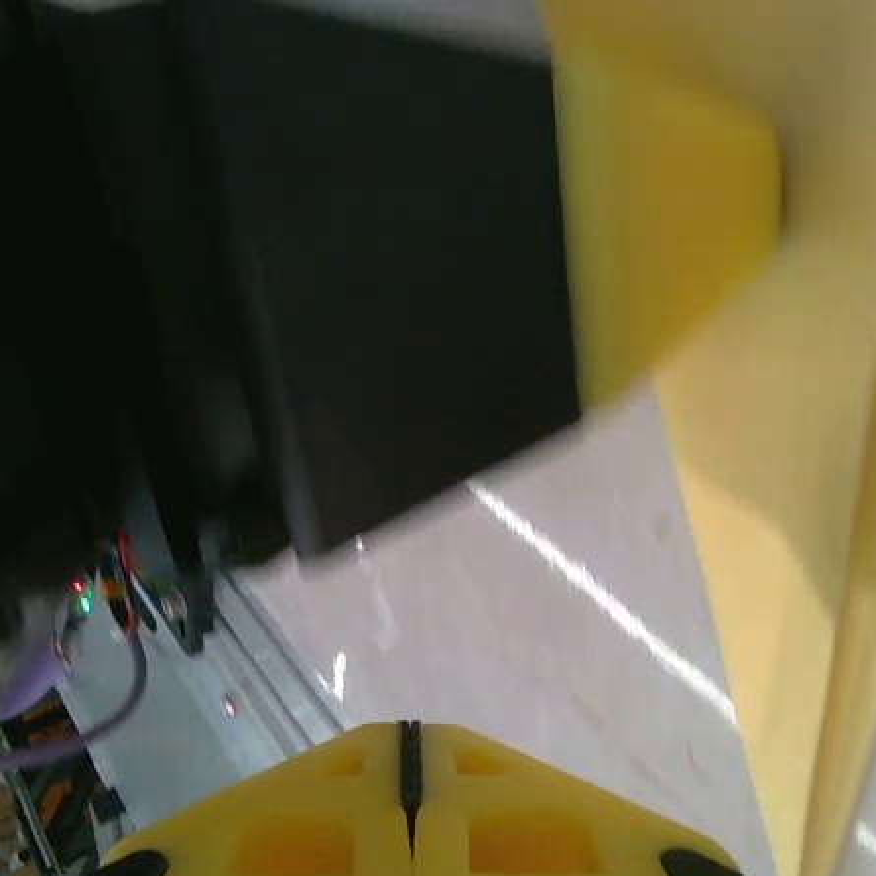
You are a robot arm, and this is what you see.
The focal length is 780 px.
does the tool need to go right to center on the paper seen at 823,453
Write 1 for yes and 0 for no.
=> 1
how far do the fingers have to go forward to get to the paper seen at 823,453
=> Estimated 2.5 cm.
